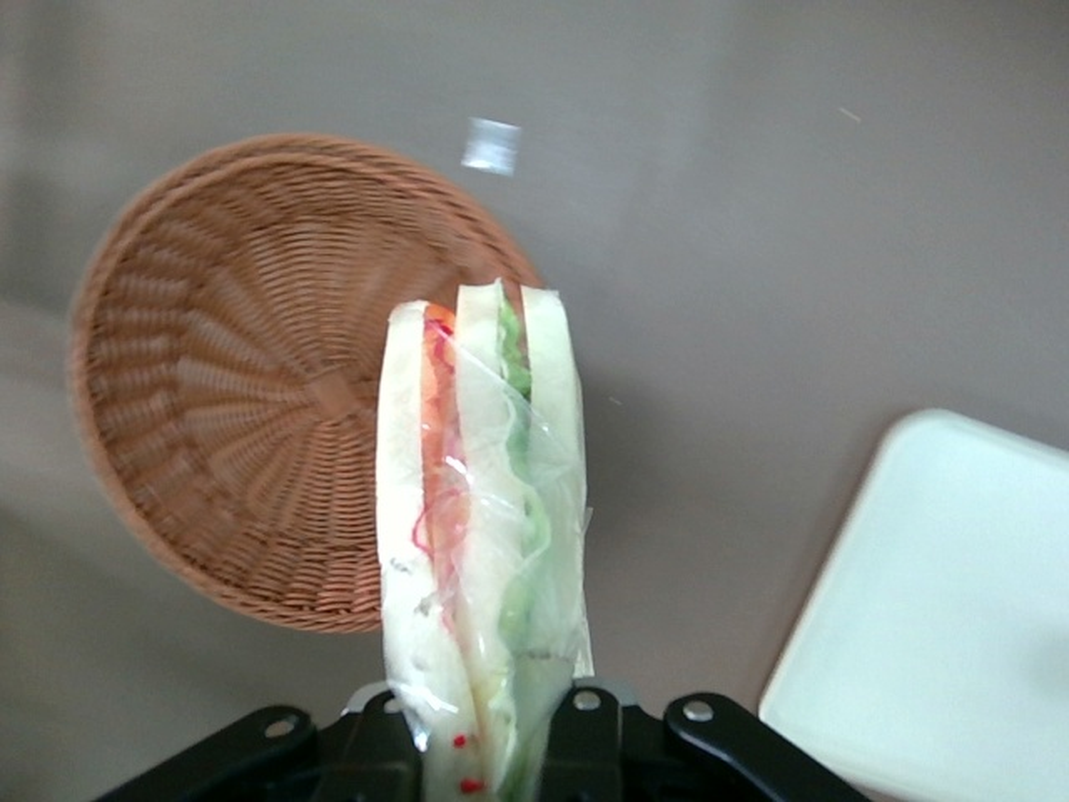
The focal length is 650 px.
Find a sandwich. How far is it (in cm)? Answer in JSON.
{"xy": [481, 518], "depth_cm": 12.6}
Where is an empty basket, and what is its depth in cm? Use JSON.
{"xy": [251, 401], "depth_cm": 42.1}
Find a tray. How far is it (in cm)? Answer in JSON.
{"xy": [952, 620], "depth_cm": 44.3}
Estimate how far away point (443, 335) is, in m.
0.160
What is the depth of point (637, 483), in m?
0.435
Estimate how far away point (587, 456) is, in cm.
43.3
